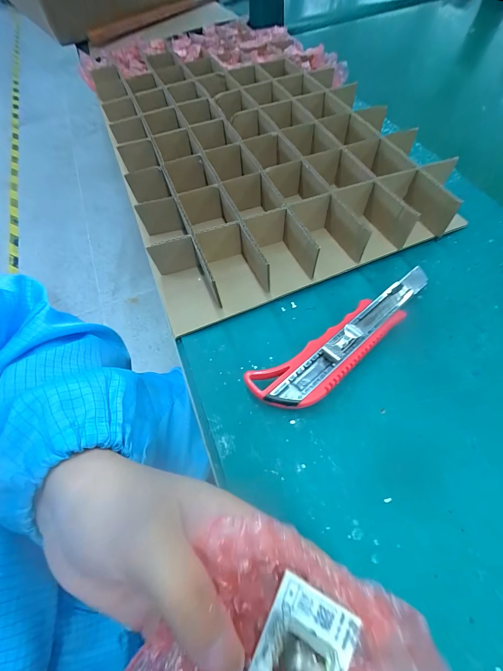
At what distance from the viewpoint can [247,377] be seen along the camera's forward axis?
0.702 feet

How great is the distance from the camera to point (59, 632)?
22.9 cm

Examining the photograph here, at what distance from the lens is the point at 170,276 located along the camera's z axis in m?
0.28

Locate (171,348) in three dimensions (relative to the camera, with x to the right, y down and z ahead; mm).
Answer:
(-308, 50, 1106)

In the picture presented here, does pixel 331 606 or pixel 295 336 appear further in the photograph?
pixel 295 336

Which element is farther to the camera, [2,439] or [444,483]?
[444,483]

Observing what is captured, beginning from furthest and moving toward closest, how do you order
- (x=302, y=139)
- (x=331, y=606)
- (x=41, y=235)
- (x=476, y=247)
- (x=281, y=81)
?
(x=41, y=235), (x=281, y=81), (x=302, y=139), (x=476, y=247), (x=331, y=606)

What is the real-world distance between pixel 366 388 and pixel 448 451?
6.5 cm

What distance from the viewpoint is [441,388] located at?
0.22 m

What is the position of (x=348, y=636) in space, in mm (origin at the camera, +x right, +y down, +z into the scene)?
(36, 110, 105)

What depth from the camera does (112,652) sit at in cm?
24.5

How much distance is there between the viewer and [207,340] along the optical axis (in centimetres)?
25.0

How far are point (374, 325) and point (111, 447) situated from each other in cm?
20.5

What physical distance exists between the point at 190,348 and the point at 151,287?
1.07 metres

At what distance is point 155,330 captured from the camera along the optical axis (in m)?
1.15

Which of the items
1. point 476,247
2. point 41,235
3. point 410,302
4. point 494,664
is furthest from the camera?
point 41,235

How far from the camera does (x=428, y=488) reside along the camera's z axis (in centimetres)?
18.8

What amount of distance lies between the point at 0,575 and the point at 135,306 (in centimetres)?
113.9

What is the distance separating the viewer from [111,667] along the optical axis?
0.24 m

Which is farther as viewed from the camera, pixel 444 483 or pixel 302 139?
pixel 302 139

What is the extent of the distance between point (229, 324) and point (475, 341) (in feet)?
0.67

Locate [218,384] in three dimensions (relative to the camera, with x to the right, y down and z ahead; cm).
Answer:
(-2.7, 4.0, 23.1)

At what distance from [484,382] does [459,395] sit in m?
0.02
